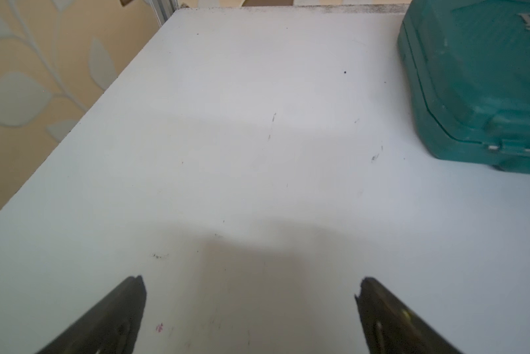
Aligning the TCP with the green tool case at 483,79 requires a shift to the right.
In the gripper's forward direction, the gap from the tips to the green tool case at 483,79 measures 0.09 meters.
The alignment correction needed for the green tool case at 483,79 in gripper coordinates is 0.15 meters right and 0.07 meters up.
